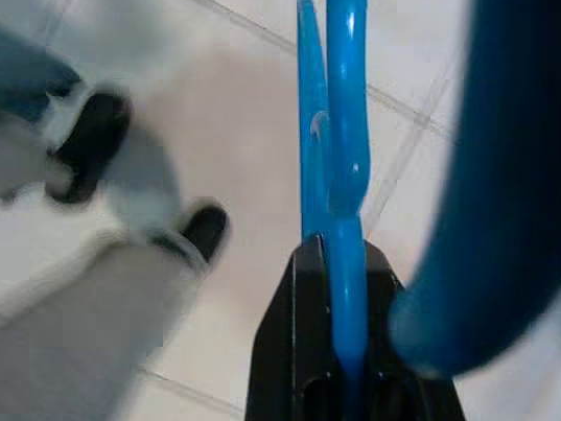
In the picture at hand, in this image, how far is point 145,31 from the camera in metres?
0.608

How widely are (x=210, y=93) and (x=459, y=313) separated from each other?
24.06 inches

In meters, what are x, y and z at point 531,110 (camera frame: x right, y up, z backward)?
(0.034, 0.013, -0.055)

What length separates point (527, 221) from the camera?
56 millimetres

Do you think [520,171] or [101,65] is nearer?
[520,171]

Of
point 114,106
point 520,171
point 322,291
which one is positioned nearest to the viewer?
point 520,171

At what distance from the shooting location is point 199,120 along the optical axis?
63.0 cm

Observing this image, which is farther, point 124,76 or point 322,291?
point 124,76

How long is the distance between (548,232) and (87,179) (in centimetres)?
57.7

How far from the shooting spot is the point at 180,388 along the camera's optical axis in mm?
682

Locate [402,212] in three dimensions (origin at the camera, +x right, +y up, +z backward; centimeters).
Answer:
(19.1, -0.3, -65.9)

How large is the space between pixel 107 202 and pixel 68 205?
9.0 centimetres

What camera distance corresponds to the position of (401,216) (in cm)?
66.1

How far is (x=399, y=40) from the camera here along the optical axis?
616 mm

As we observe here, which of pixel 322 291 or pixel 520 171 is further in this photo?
pixel 322 291

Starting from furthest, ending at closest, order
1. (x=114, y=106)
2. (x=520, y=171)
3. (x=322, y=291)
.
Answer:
(x=114, y=106) → (x=322, y=291) → (x=520, y=171)

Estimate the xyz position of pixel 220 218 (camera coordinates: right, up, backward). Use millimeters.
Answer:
(-89, -12, -642)

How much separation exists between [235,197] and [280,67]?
0.206 metres

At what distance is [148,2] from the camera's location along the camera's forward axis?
602 millimetres

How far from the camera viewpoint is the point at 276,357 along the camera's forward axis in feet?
0.226

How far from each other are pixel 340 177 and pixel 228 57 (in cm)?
59.6

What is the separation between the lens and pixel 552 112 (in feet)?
0.173

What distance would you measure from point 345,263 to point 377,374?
0.057ft
